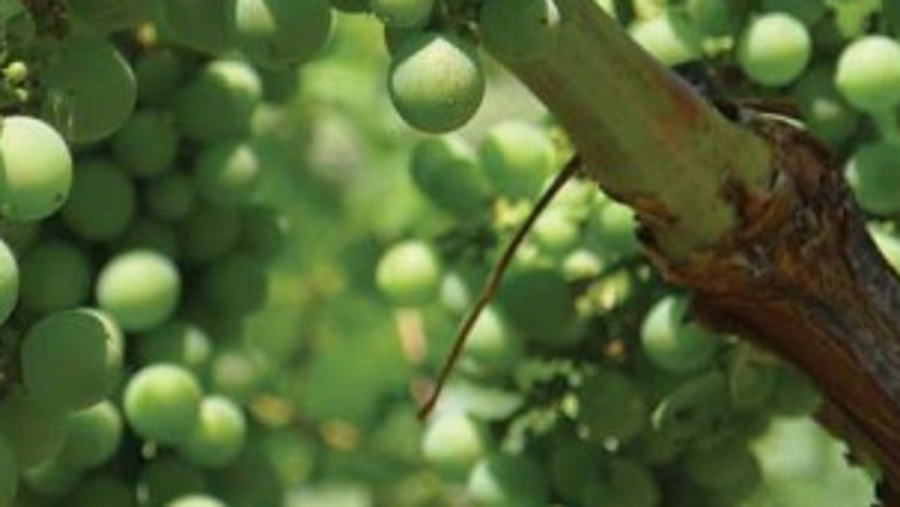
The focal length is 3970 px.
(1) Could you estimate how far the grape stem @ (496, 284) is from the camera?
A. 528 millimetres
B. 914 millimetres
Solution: A. 528 millimetres
